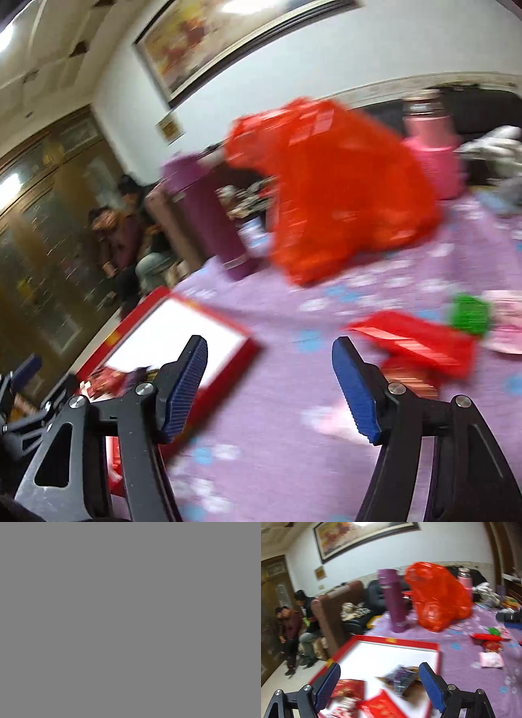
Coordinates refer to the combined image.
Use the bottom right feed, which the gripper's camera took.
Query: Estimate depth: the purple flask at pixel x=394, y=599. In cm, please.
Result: 35.2
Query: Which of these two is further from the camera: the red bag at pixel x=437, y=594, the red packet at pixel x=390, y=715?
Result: red bag
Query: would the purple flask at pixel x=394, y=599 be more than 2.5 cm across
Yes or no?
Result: yes
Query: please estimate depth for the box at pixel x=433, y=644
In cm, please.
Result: 26.9
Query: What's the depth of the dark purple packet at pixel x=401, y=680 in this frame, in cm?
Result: 17.6
